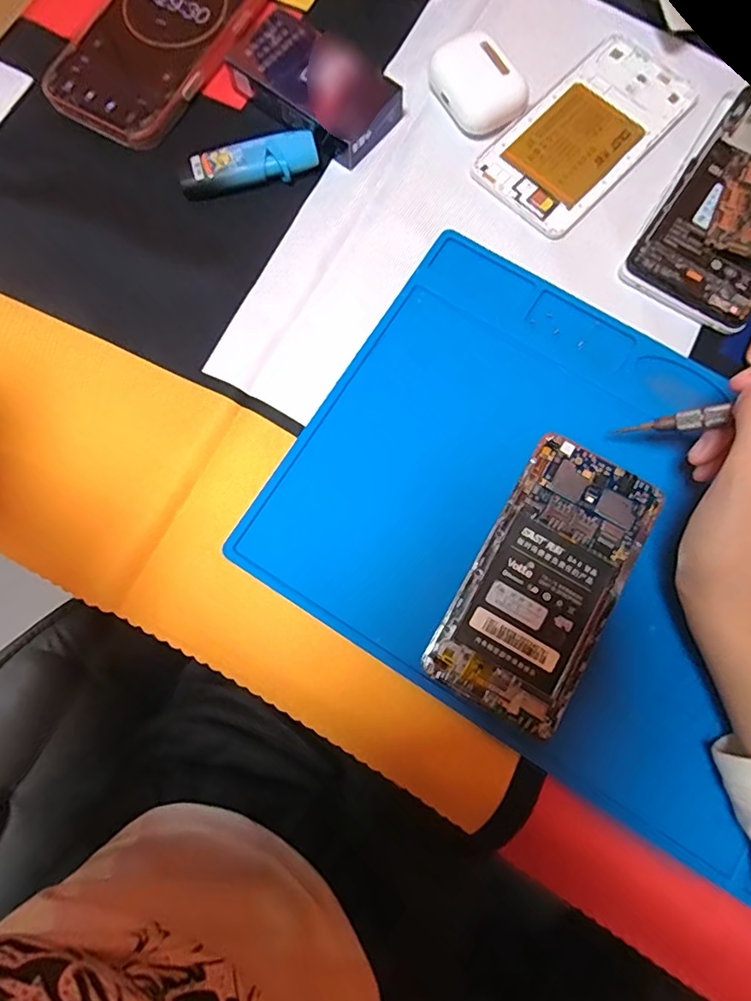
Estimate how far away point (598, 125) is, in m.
0.31
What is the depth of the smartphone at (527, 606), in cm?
25.9
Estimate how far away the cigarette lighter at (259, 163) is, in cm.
30.5
